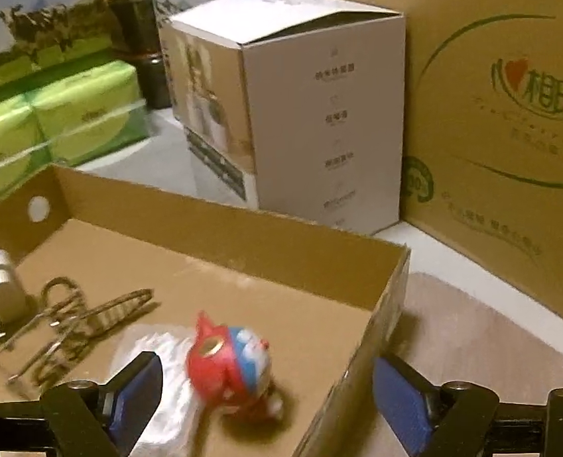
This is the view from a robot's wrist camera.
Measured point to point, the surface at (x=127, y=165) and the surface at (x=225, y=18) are 0.274 meters apart.
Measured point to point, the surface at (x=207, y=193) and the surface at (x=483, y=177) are 0.220 meters apart.
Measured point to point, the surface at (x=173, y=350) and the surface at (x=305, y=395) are 0.083 meters apart.
